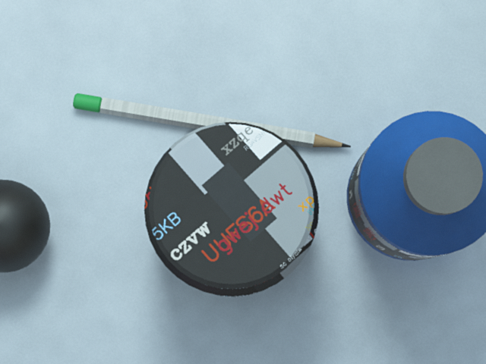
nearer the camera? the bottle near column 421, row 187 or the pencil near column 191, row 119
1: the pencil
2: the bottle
2: the bottle
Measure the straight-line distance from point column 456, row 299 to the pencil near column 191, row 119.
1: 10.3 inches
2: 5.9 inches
2: 5.9 inches
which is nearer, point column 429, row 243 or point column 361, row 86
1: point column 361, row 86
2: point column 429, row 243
2: point column 429, row 243
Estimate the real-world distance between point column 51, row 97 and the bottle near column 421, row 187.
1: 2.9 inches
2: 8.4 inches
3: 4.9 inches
2: 8.4 inches
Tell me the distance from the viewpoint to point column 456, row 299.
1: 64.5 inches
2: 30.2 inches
2: 30.2 inches
